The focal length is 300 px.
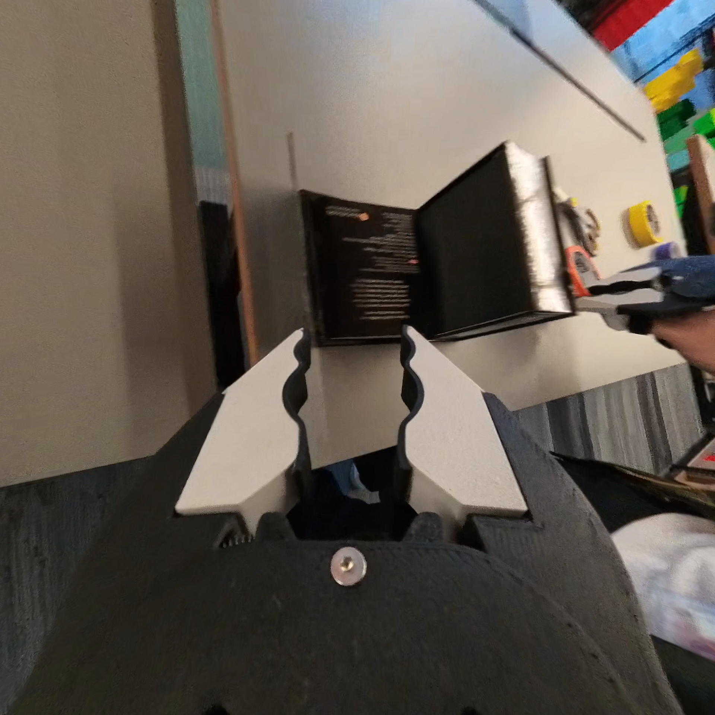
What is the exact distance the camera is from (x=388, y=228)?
0.886 feet

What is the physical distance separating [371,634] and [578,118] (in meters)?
0.858

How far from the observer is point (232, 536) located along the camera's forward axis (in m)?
0.062

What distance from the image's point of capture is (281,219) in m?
0.237

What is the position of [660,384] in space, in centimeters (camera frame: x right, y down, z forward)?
(273.6, 24.7, 271.3)

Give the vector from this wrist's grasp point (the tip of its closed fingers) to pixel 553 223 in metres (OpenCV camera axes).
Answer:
(0.152, -0.089, 0.080)

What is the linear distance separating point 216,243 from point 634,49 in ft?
19.904

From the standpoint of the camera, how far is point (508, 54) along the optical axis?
46.8 centimetres

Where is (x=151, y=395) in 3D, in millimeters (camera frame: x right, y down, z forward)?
(-146, 27, 212)

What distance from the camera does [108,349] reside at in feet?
0.668

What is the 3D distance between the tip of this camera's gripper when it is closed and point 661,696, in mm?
134

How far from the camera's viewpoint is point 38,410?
0.183 metres

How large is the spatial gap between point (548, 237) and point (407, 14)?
34.9cm

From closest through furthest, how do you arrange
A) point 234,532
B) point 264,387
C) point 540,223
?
point 234,532, point 264,387, point 540,223

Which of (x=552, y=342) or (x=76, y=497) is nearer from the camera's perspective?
(x=552, y=342)

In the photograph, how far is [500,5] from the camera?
18.81 inches

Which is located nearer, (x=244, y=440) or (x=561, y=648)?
(x=561, y=648)

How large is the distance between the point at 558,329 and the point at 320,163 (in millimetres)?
390

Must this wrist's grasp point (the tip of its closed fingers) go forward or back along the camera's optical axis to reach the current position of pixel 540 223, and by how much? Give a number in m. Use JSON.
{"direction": "forward", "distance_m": 0.071}

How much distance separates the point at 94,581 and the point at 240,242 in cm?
21.6

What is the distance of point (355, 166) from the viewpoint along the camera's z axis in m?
0.283

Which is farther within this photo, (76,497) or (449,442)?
(76,497)

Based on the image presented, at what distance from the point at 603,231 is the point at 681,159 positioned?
13.918 feet

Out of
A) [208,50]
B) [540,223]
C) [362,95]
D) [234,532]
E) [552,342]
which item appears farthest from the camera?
[552,342]

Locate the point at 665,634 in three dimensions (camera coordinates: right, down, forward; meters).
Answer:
(0.167, 0.150, 0.162)

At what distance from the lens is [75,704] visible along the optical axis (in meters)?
0.038

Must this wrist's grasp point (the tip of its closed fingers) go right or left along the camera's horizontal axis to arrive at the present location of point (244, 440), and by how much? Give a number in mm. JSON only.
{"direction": "left", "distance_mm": 29}
